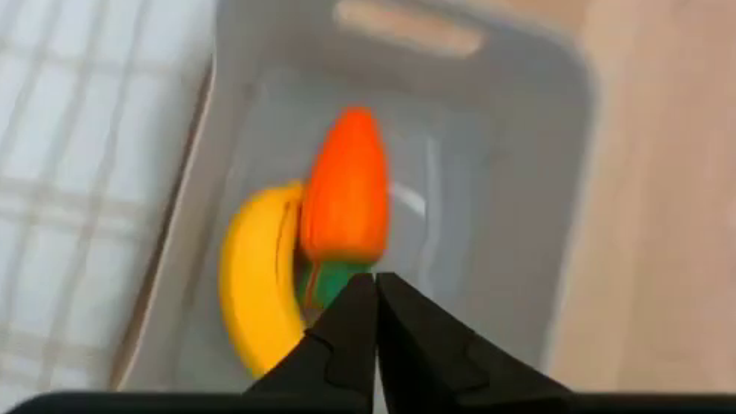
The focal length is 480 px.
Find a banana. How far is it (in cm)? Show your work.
Position in the image: (255, 269)
Edge pixels: (218, 281), (292, 280)
Span in the image = sqrt((292 - 218)^2 + (281 - 280)^2) = 74 px
Real span ≈ 3.0 cm
Depth = focal length * real span / span in the image = 480 * 3.0 / 74 = 19.5 cm
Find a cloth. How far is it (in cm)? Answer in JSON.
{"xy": [31, 42], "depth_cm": 21.5}
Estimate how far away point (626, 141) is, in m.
0.24
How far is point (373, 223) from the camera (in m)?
0.19
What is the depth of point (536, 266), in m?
0.21
